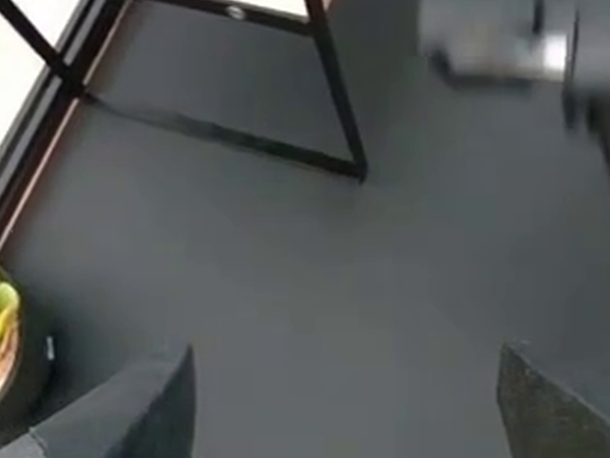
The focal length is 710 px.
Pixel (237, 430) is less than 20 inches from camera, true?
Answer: yes
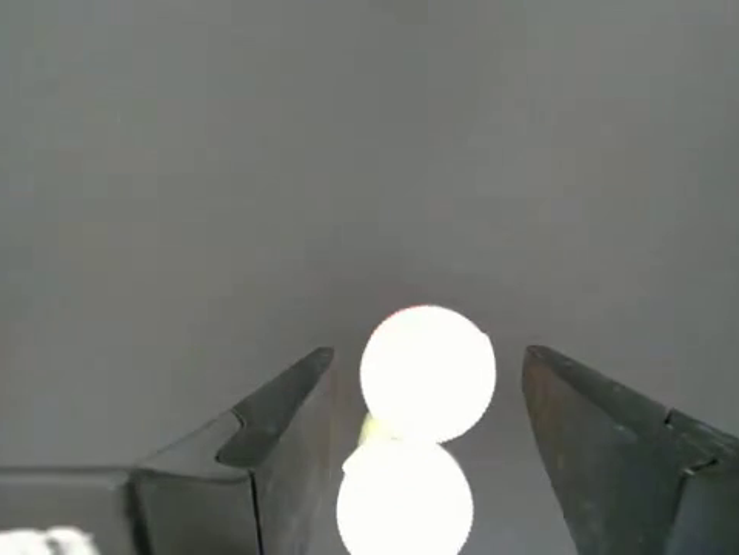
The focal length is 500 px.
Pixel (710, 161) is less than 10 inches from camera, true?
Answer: yes
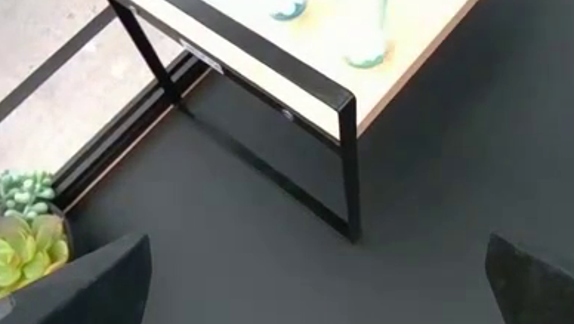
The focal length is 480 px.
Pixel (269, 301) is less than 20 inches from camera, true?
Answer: yes
